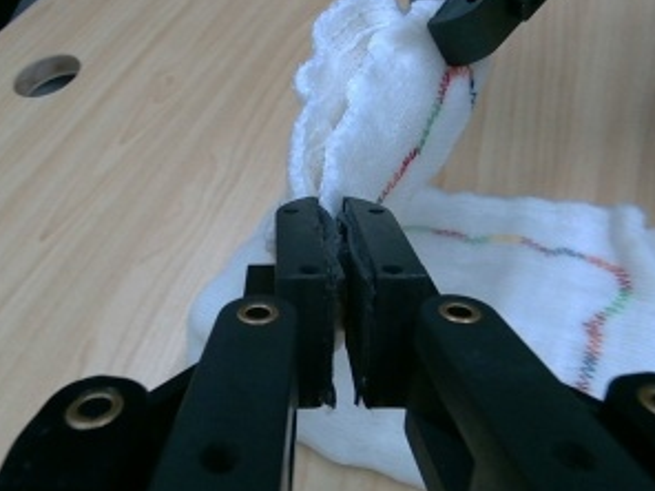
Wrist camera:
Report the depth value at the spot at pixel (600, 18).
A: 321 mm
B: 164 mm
A

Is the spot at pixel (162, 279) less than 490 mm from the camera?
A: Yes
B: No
A

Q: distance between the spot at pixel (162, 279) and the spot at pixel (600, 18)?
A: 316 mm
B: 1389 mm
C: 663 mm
A

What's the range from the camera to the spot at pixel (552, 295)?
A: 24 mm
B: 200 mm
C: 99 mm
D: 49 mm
B

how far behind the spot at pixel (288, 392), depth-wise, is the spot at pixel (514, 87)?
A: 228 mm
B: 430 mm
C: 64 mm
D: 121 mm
A

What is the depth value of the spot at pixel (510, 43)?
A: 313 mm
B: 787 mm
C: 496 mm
A

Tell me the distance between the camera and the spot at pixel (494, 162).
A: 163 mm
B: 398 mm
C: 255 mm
C

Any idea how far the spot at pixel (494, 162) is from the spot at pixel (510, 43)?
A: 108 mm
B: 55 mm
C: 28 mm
A

